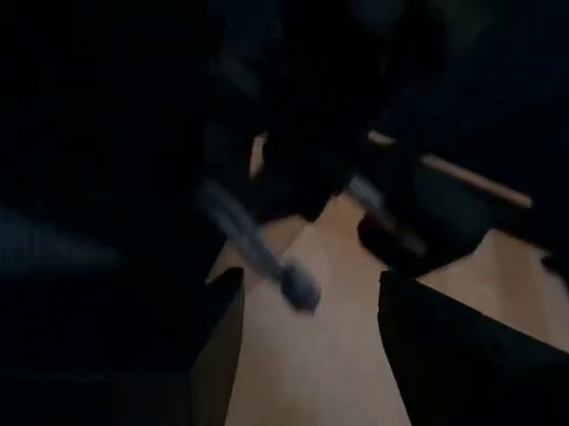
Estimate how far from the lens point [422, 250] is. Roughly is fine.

177 millimetres

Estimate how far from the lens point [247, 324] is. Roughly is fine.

234 millimetres

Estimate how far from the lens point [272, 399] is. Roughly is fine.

198 millimetres

